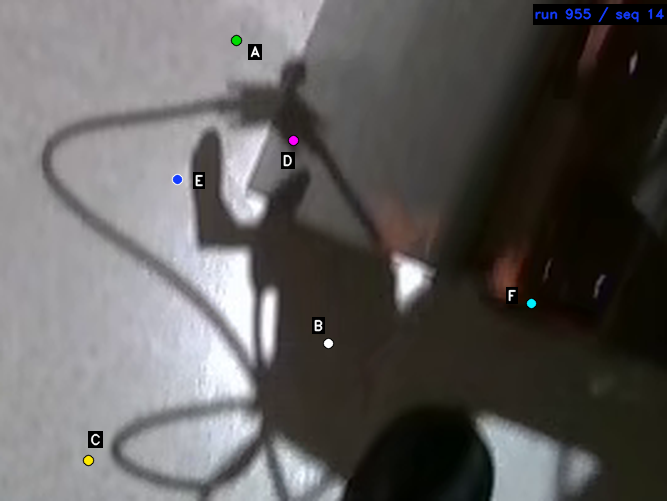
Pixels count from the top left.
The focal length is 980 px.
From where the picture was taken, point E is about 525 millimeters away.
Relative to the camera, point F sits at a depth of 177 millimeters.
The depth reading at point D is 527 millimeters.
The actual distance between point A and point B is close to 171 millimeters.
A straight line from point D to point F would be 361 millimeters long.
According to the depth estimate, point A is 521 millimeters from the camera.
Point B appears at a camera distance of 532 millimeters.
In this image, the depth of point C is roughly 532 millimeters.
